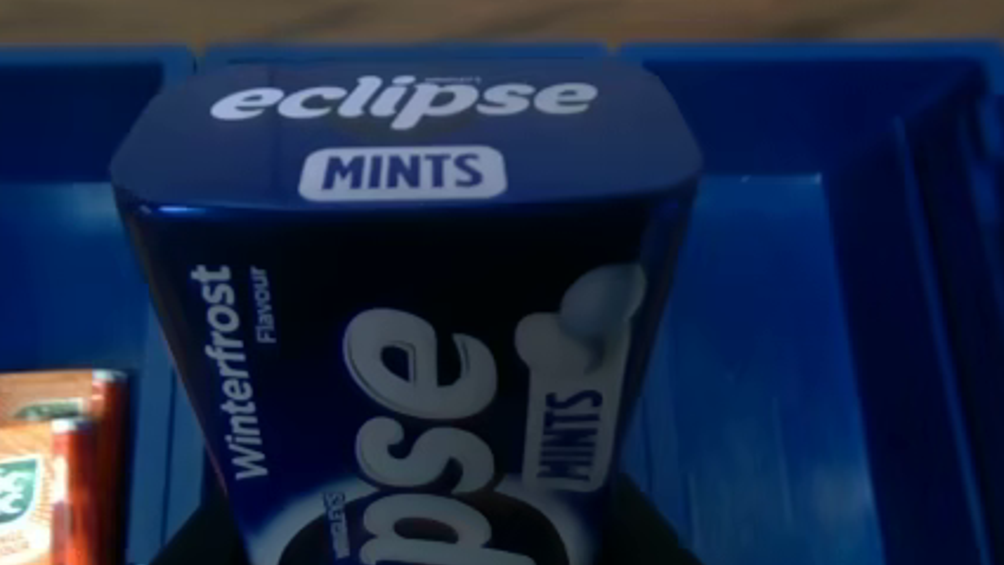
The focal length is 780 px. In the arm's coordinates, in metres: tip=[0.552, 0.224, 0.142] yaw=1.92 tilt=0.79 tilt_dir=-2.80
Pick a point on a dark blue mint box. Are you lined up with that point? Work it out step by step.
Dark blue mint box: at (402, 360)
Going straight down, the gripper lands at: (449, 462)
Gap right in the image ~ -0.004 m
Gap up in the image ~ 0.008 m
Image right, in the arm's axes = (cos(yaw), sin(yaw)) = (cos(1.92), sin(1.92)) = (-0.342, 0.940)
Image up, in the arm's axes = (-sin(yaw), cos(yaw)) = (-0.940, -0.342)
Move = gap right * image right + gap up * image up = -0.004 * (-0.342, 0.940) + 0.008 * (-0.940, -0.342) = (-0.006, -0.006) m
New position = tip + move = (0.552, 0.224) + (-0.006, -0.006) = (0.546, 0.218) m
Distance to move = sqrt((-0.006)**2 + (-0.006)**2) = 0.008 m
Lined up (within 0.02 m)? 0.008 < 0.02, so yes
